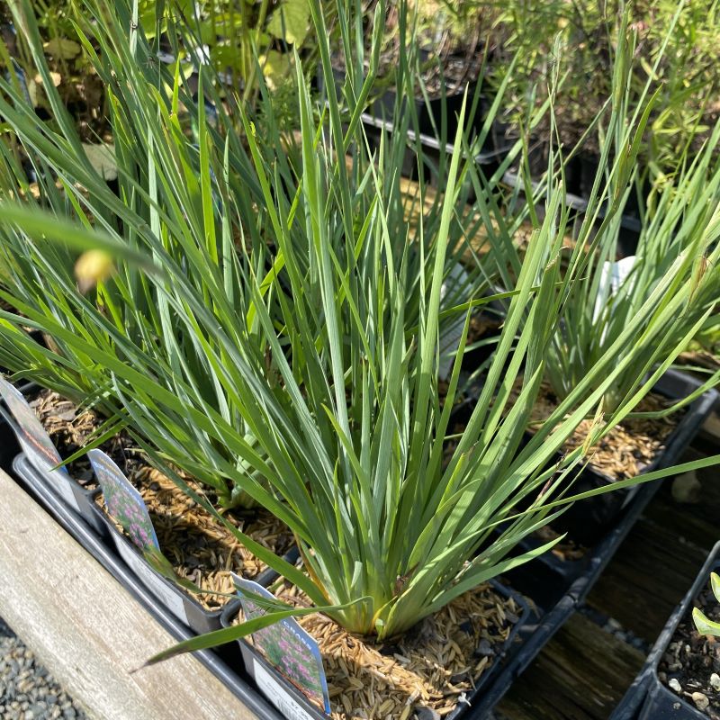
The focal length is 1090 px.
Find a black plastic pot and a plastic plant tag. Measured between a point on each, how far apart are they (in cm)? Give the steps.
Black plastic pot: pixel (163, 584), depth ≈ 66.6 cm
Plastic plant tag: pixel (286, 652), depth ≈ 59.7 cm
Gap across the image ≈ 8.3 cm
Depth gap = 66.6 - 59.7 = 6.9 cm
Distance = √(gap across the image² + depth gap²) = √(8.3² + 6.9²) = 10.8 cm
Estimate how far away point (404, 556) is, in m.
0.622
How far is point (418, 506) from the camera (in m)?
0.605
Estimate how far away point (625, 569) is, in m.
0.835
